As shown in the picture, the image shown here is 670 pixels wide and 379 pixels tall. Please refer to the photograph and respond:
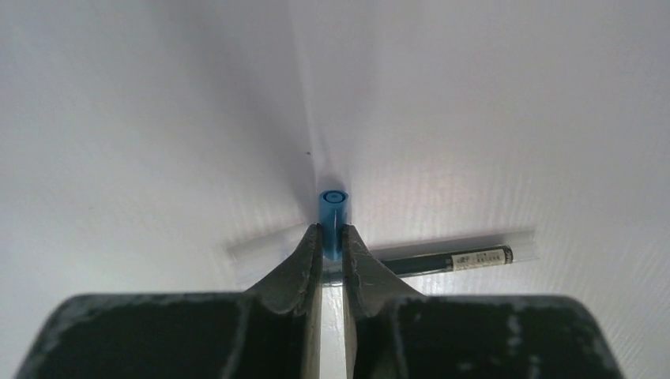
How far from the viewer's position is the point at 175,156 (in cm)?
13.0

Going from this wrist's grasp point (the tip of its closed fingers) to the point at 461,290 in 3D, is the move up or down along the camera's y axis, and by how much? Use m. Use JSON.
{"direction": "down", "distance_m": 0.037}

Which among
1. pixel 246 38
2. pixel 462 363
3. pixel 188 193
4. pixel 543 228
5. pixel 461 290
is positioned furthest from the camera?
pixel 461 290

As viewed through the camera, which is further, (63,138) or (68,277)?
(68,277)

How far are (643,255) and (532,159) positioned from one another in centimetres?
10.2

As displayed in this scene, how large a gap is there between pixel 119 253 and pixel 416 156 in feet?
0.465

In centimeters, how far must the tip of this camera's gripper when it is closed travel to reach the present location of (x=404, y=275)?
4.4

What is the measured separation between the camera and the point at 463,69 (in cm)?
11.7

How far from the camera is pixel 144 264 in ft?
0.531

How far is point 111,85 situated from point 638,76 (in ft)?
0.612

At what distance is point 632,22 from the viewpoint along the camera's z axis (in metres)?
0.112

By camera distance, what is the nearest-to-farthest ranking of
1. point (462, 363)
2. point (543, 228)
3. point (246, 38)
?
point (462, 363) < point (246, 38) < point (543, 228)

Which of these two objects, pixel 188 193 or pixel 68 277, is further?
pixel 68 277

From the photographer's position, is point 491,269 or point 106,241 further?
point 491,269

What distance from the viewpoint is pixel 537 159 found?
14.1 cm

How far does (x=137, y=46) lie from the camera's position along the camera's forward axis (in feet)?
0.352

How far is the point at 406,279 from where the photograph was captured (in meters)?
0.178

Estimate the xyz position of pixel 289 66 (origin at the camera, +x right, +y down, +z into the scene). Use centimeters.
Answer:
(-1.6, -4.2, 11.4)

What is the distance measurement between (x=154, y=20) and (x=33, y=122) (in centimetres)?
6.1

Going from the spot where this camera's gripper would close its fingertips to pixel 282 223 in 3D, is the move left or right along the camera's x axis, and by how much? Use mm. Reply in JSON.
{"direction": "left", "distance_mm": 23}

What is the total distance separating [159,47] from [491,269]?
17.9 cm

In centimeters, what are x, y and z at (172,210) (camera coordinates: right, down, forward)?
(-7.0, 0.8, 14.5)

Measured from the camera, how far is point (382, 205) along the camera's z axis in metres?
0.150

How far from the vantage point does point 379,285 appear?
81 mm

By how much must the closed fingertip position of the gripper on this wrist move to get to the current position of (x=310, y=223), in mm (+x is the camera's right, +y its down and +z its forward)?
(-10, -3, 4)

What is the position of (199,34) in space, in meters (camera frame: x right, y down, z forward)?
(-0.043, -0.049, 0.106)

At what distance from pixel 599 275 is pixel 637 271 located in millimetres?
21
